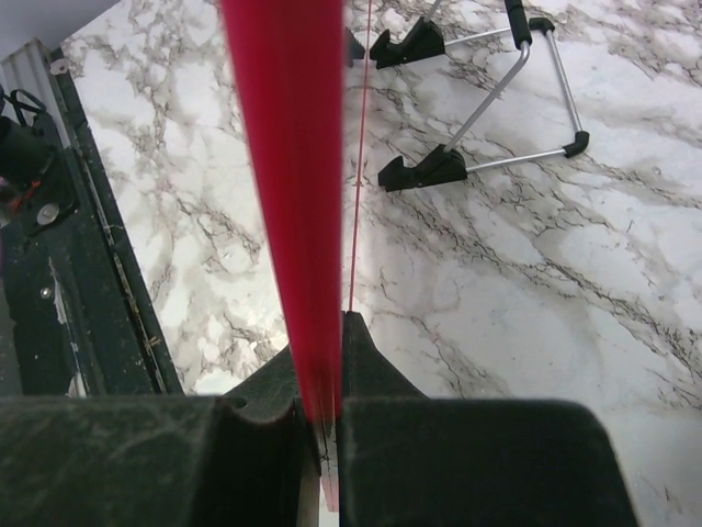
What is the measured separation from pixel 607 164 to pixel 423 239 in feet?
0.50

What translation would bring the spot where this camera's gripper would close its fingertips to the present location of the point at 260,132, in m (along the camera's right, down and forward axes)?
(-0.005, -0.035, -0.098)

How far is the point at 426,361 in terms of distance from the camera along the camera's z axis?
316mm

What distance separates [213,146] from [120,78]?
224mm

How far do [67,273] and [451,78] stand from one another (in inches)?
17.38

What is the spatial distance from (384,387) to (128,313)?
1.307ft

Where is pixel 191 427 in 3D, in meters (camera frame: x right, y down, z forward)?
(-0.012, 0.012, 0.033)

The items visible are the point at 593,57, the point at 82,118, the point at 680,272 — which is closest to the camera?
the point at 680,272

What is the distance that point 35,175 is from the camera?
1.672 feet

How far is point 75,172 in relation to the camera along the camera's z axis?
0.51m

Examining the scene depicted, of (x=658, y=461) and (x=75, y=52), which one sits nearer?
(x=658, y=461)

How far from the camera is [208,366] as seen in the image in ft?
1.20

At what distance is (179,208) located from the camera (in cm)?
44.7

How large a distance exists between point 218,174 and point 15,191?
0.28m

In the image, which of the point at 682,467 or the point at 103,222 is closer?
the point at 682,467

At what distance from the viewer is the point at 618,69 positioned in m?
0.36

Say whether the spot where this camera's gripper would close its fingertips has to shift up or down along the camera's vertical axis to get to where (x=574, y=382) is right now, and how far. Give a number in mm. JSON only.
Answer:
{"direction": "down", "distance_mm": 58}

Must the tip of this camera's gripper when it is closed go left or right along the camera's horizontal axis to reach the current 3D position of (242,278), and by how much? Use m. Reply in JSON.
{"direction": "left", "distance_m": 0.095}

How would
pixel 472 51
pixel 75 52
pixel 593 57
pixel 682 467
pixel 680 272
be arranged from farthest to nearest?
pixel 75 52, pixel 472 51, pixel 593 57, pixel 680 272, pixel 682 467

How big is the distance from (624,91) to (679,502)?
30.2cm

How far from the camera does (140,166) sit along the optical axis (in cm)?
48.8

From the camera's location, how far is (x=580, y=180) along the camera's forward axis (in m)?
0.34

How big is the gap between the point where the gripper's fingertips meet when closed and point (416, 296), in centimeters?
19.6

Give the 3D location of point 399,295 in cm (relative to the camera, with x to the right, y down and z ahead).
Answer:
(3.6, 2.4, 34.2)

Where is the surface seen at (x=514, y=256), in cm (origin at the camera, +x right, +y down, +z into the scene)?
(12.2, -0.7, 32.7)

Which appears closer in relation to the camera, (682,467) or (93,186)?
(682,467)

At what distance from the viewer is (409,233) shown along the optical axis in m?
0.36
